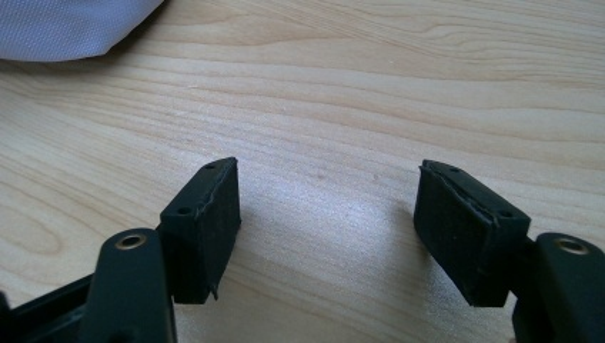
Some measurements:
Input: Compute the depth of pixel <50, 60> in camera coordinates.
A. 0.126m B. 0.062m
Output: A
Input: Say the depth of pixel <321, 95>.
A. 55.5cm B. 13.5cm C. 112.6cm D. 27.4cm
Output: B
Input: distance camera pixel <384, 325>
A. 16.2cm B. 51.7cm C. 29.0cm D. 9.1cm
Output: D
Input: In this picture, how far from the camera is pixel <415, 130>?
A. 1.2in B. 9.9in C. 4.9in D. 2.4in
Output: C
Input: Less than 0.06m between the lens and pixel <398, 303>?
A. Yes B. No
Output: B
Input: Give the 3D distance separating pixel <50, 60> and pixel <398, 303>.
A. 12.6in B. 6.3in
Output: B
